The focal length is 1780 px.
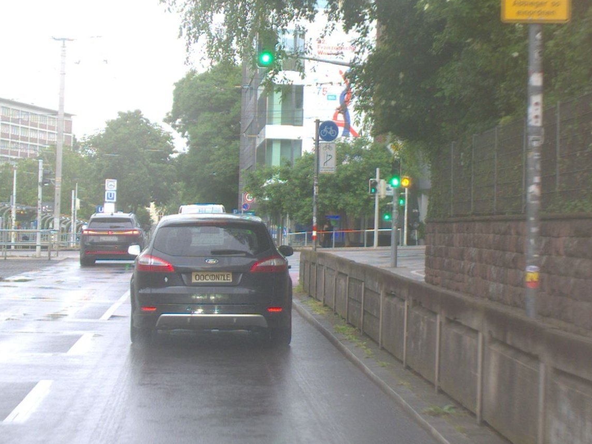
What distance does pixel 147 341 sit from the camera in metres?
18.8

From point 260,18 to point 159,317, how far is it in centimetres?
1331

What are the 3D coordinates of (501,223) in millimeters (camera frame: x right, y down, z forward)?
(3008, 26, 26282)

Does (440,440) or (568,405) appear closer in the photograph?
(568,405)

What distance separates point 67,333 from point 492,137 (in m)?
11.3

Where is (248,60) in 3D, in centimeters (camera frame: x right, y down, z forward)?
(-86, -289, 3207)

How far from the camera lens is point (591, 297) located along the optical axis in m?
19.3

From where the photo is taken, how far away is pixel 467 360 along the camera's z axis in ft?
43.3

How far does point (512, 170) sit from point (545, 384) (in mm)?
15716

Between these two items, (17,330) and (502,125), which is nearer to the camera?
(17,330)

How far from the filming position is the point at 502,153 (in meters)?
27.1

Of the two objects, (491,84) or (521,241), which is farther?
(491,84)

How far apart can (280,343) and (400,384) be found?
11.6 feet

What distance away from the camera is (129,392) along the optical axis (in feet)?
50.1

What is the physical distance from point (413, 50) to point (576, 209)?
9.85 meters

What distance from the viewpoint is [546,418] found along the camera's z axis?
10.0m

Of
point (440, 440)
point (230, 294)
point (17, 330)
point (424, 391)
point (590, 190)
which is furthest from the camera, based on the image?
point (17, 330)

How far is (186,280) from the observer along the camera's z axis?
18732 millimetres

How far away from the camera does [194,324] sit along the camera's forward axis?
18.7 meters

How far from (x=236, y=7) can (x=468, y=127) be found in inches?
185

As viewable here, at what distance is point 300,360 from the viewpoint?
18829mm

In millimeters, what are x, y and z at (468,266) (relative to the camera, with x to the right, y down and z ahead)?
(2935, 761, 30552)

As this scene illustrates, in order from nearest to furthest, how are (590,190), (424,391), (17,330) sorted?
(424,391) < (590,190) < (17,330)
